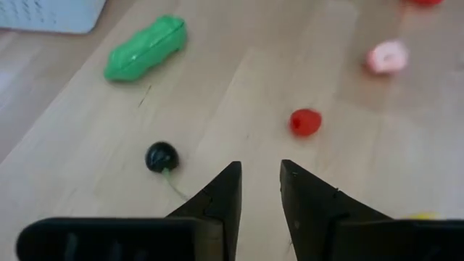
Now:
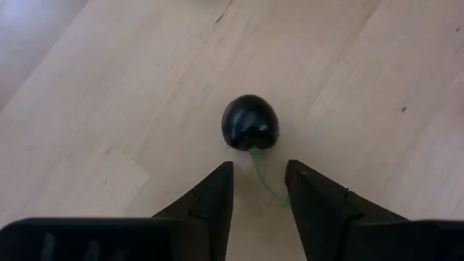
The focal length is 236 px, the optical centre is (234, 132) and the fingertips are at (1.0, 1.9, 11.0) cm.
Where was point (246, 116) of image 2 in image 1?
[157, 152]
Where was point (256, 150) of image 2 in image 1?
[166, 170]
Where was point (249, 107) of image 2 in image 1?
[159, 147]
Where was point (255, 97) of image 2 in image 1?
[163, 142]
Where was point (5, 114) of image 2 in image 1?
out of view
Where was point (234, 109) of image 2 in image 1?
[151, 150]
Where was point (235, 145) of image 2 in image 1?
[152, 170]
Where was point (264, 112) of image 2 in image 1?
[168, 149]
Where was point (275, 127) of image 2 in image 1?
[175, 157]
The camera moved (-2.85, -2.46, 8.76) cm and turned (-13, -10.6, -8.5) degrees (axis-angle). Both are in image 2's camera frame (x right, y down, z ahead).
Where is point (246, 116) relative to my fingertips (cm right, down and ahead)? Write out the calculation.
Match in image 1: (157, 152)
Lens distortion: small
Without the rotation = (157, 152) rotated by (13, 10.6, 8.5) degrees = (204, 90)
Parallax in x = 204 - 246 = -42 px
Pixels from centre = 204 - 234 = -30 px
Depth = (focal length * move right - pixels from centre * move ahead) / parallax = (236 * (-2.85) - (-30) * 8.76) / (-42) = (-672.6 - (-262.8)) / (-42) = -409.8 / (-42) = 9.8 cm
Right of the camera = (x - centre x) * depth / focal length = (246 - 234) * 9.8 / 236 = 0.5 cm
Down from the camera = (y - centre y) * depth / focal length = (116 - 132) * 9.8 / 236 = -0.7 cm
Offset = (right, down, depth) - fingertips = (0.5, -0.7, 9.8) - (1.0, 1.9, 11.0) = (-0.5, -2.6, -1.2) cm
Between the fingers? no
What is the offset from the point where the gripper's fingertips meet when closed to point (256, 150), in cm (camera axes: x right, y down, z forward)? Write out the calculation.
Match in image 1: (166, 170)
Lens distortion: small
Without the rotation = (166, 170) rotated by (13, 10.6, 8.5) degrees = (211, 109)
Parallax in x = 211 - 256 = -45 px
Pixels from centre = 211 - 234 = -23 px
Depth = (focal length * move right - pixels from centre * move ahead) / parallax = (236 * (-2.85) - (-23) * 8.76) / (-45) = (-672.6 - (-201.48)) / (-45) = -471.12 / (-45) = 10.5 cm
Right of the camera = (x - centre x) * depth / focal length = (256 - 234) * 10.5 / 236 = 1.0 cm
Down from the camera = (y - centre y) * depth / focal length = (150 - 132) * 10.5 / 236 = 0.8 cm
Offset = (right, down, depth) - fingertips = (1.0, 0.8, 10.5) - (1.0, 1.9, 11.0) = (0.0, -1.1, -0.5) cm
Between the fingers? maybe
